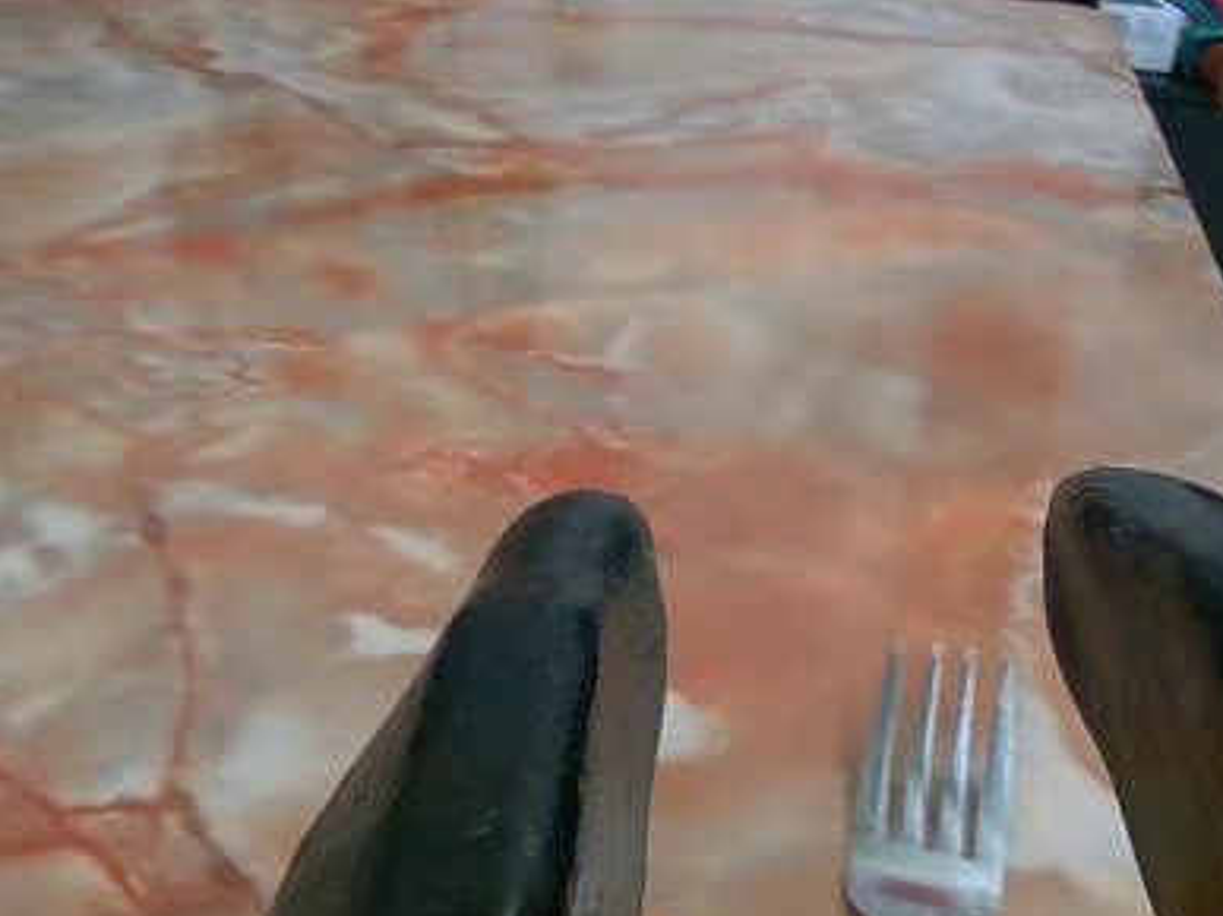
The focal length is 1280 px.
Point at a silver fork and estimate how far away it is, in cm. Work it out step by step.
Location: (924, 882)
Edge pixels: (847, 895), (998, 910)
Apparent size = sqrt((998 - 847)**2 + (910 - 895)**2) = 152 px
Physical size ~ 2.3 cm
Distance = focal length * physical size / apparent size = 1280 * 2.3 / 152 = 19.4 cm
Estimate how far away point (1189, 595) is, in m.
0.077
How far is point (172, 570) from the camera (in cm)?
26.1
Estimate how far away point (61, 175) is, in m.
0.458
